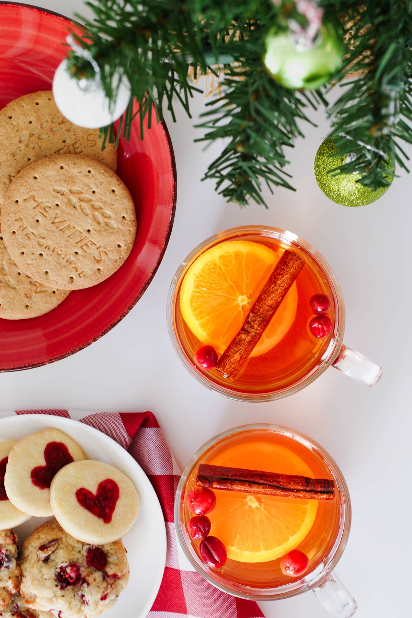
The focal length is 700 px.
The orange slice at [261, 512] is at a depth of 380 millimeters.
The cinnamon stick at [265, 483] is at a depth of 370 millimeters.
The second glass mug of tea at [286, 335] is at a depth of 381 millimeters.
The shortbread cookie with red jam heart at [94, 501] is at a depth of 390 millimeters.
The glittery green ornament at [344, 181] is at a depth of 341 millimeters.
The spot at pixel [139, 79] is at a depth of 231 millimeters.
